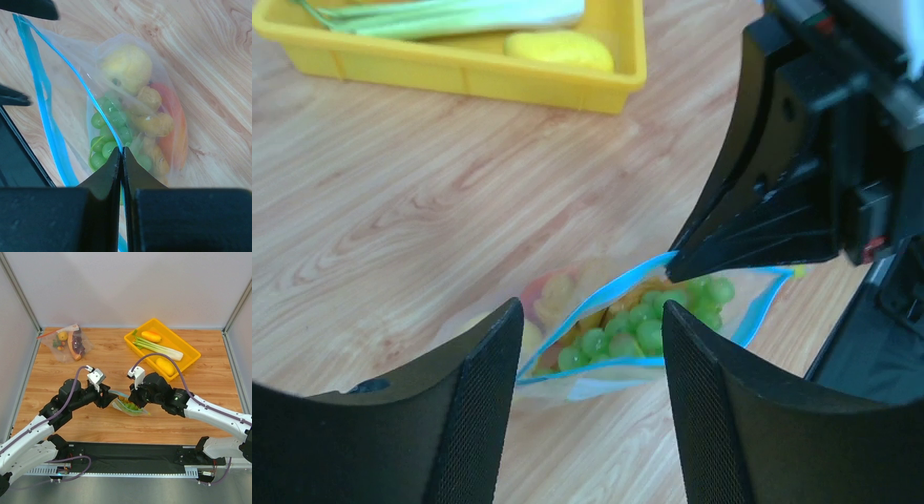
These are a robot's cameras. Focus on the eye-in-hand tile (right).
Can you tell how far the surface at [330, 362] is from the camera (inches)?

Its depth is about 12.2 inches.

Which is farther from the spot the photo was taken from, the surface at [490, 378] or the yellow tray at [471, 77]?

That would be the yellow tray at [471, 77].

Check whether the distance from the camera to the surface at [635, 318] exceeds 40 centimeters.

no

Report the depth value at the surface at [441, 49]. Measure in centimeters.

Depth: 38.4 centimeters.

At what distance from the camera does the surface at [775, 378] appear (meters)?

The camera is 0.081 meters from the surface at [775, 378].

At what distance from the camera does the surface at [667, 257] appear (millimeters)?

The surface at [667, 257] sits about 205 millimeters away.

